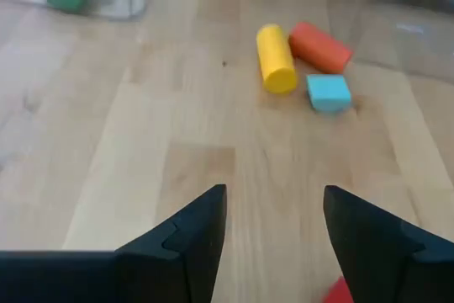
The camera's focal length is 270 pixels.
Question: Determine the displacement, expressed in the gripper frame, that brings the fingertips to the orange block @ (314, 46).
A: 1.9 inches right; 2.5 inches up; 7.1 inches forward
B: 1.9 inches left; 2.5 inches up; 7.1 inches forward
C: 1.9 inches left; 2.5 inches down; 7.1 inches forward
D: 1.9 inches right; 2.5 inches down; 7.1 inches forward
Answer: A

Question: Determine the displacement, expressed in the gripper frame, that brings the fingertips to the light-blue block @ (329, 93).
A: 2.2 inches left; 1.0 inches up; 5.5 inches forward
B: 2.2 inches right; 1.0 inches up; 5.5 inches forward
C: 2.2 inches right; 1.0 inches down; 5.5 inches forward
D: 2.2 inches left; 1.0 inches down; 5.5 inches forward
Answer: B

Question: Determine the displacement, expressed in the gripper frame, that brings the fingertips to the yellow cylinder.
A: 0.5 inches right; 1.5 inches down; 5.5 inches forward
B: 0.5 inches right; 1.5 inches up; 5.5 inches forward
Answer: B

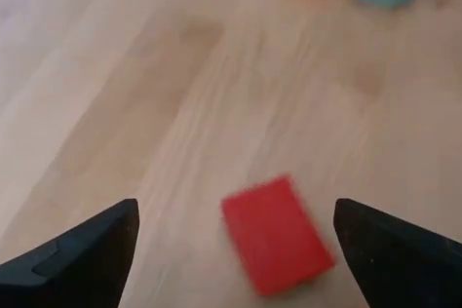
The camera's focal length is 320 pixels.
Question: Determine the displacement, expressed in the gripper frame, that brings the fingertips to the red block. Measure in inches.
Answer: 0.7 inches right; 0.6 inches down; 0.1 inches back

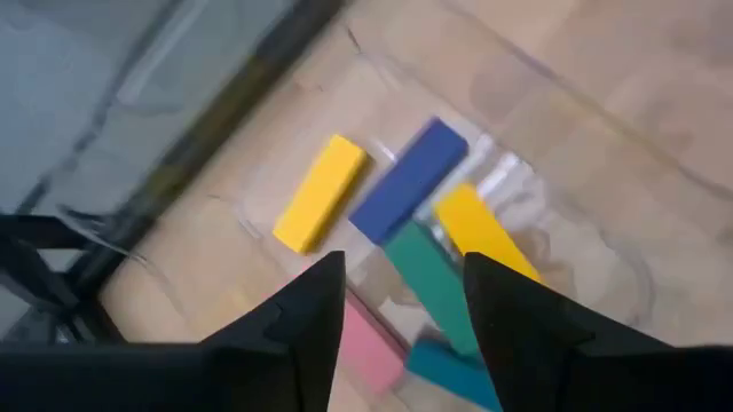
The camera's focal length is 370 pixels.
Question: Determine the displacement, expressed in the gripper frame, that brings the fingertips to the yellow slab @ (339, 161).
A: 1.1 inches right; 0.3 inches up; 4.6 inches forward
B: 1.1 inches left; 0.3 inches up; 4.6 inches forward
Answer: B

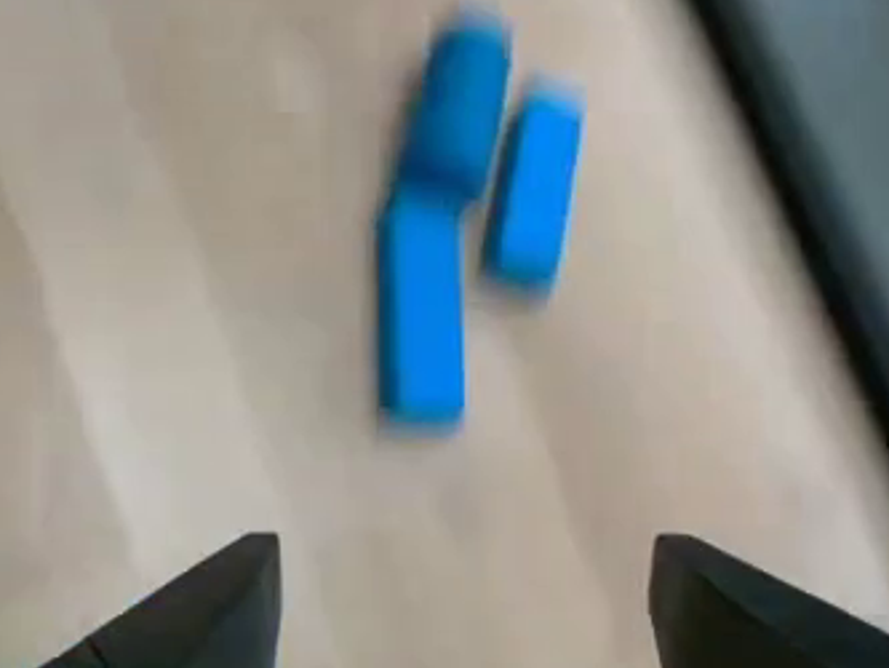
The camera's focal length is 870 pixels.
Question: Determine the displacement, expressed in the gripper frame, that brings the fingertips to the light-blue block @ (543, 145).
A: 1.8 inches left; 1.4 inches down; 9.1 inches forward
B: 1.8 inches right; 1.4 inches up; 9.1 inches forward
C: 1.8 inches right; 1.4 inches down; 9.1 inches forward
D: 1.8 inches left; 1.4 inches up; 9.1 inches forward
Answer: B

